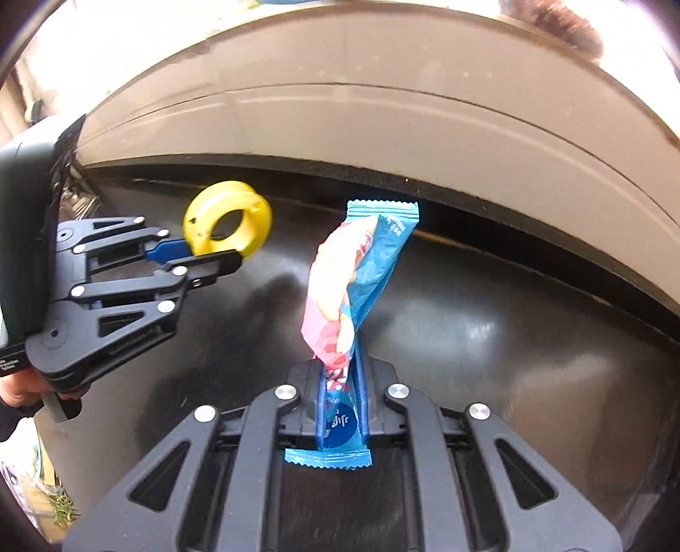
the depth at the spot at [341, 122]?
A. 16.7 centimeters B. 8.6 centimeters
A

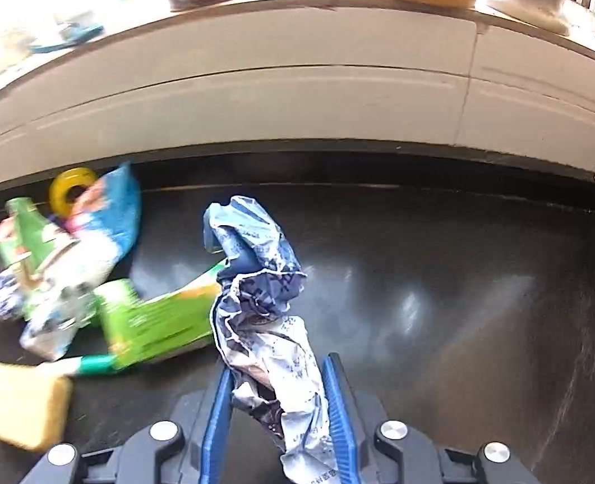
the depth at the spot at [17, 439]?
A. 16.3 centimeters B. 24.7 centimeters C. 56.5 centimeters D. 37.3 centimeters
A

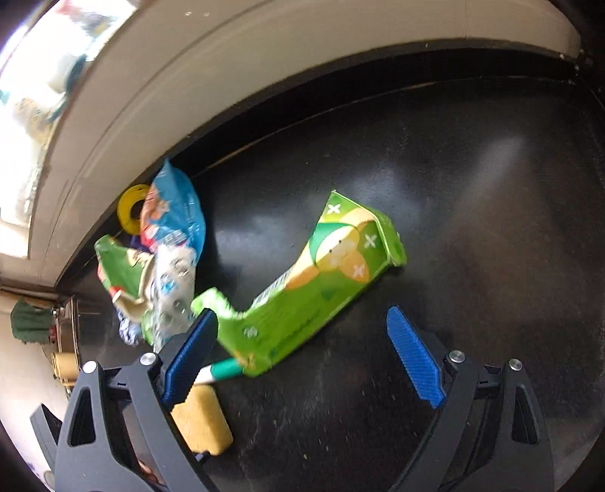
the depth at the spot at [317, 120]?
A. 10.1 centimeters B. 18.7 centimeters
B

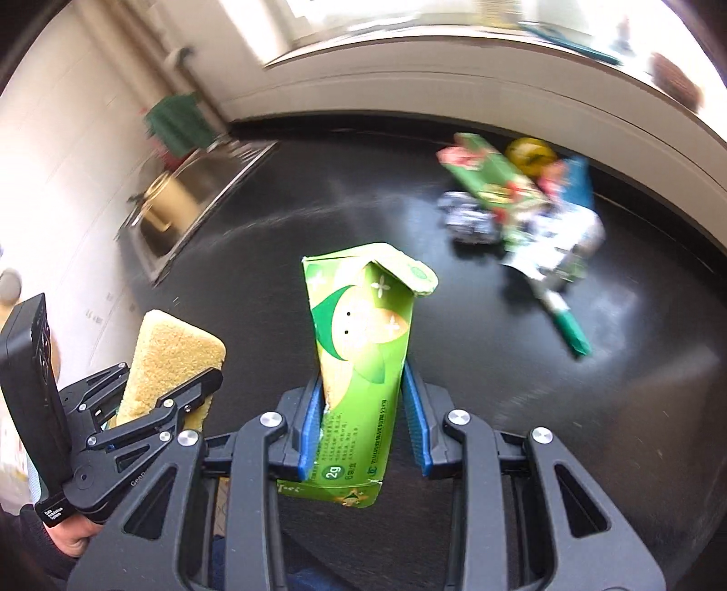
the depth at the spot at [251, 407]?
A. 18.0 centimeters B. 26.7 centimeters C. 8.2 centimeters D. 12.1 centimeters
B

